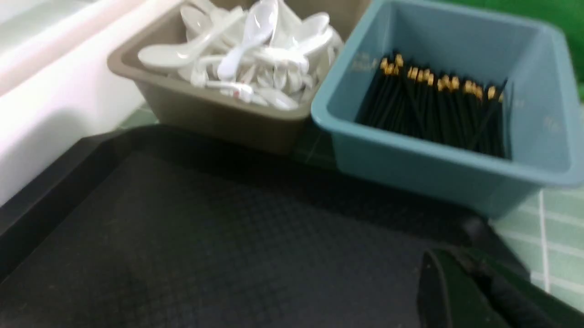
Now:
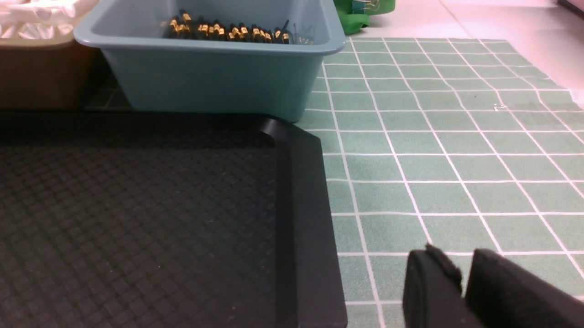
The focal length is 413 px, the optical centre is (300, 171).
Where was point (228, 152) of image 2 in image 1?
[421, 243]
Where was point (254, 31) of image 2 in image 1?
[466, 83]
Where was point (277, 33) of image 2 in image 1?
[491, 90]
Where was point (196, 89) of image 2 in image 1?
[405, 172]
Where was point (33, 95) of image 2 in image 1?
[261, 140]
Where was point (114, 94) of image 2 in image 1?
[321, 140]
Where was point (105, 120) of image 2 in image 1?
[314, 175]
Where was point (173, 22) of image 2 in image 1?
[384, 61]
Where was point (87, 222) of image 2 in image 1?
[291, 289]
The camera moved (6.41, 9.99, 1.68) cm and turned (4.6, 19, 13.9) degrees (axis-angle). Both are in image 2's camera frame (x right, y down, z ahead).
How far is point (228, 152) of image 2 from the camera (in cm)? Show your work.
Same point in image 1: (421, 243)
Lens distortion: small
Corrected for the turn = (421, 243) rotated by (-4.6, -19, -13.9) degrees = (300, 259)
Disparity in y = 259 - 152 = 107 px
Pixels from centre = 259 - 171 = 88 px
Depth = (focal length · move down - pixels from centre · move ahead) / disparity = (413 · 9.99 - 88 · 1.68) / 107 = (4125.87 - 147.84) / 107 = 3978.03 / 107 = 37.2 cm
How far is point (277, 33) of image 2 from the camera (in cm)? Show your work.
Same point in image 1: (491, 90)
Lens distortion: small
Corrected for the turn = (491, 90) rotated by (-4.6, -19, -13.9) degrees = (324, 105)
Disparity in y = 105 - 33 = 72 px
Pixels from centre = 105 - 171 = -66 px
Depth = (focal length · move down - pixels from centre · move ahead) / disparity = (413 · 9.99 - (-66) · 1.68) / 72 = (4125.87 - (-110.88)) / 72 = 4236.75 / 72 = 58.8 cm
